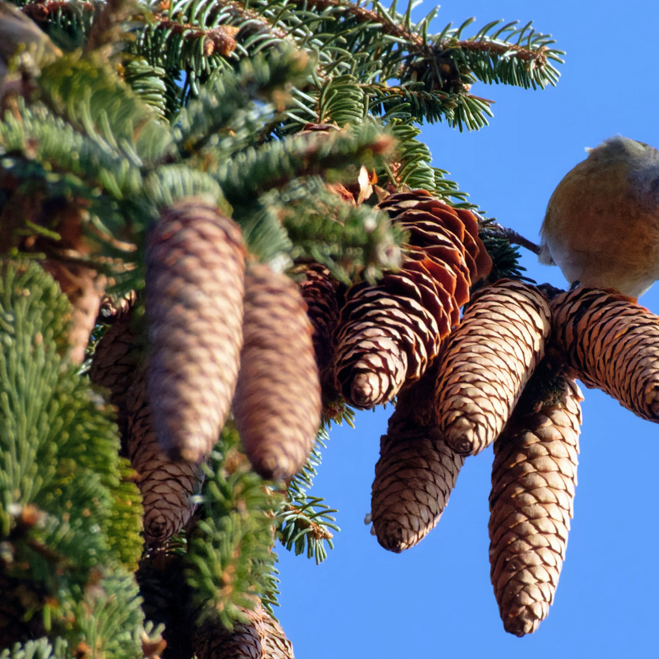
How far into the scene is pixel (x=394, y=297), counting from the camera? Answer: Estimated at 54.5 cm.
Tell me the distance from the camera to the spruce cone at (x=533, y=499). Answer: Approximately 59.6 cm.
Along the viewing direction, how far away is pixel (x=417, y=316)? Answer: 54.6 cm from the camera.
